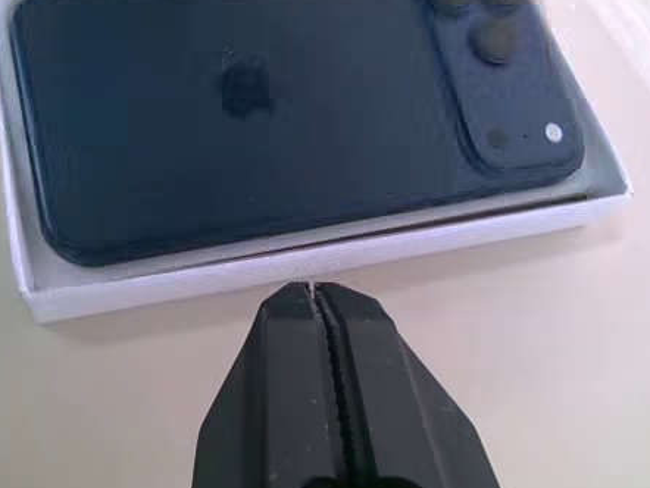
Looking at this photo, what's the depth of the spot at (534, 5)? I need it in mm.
192 mm

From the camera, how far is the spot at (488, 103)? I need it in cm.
17.3 cm

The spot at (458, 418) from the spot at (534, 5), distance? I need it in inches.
6.5 in

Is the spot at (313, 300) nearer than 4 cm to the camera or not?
nope

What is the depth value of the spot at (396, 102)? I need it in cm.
16.4 cm

